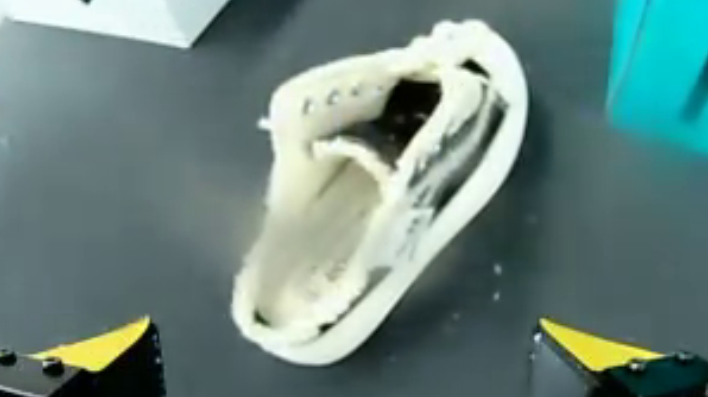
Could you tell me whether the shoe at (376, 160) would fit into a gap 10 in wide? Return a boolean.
True

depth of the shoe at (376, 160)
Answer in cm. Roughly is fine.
26 cm.

